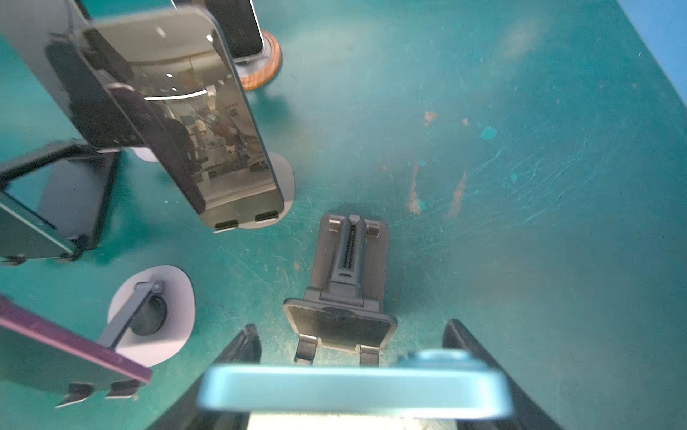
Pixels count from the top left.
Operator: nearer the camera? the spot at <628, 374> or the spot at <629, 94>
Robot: spot at <628, 374>
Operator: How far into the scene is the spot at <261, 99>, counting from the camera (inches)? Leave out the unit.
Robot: 11.9
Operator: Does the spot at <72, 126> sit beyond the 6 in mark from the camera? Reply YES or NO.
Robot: YES
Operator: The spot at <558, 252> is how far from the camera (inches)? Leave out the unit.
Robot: 9.3
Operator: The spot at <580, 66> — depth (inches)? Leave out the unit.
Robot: 11.8
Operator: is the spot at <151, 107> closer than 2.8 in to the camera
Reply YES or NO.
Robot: NO
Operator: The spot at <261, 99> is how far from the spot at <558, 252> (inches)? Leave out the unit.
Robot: 14.2
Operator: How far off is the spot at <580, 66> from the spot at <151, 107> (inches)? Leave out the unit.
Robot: 17.7
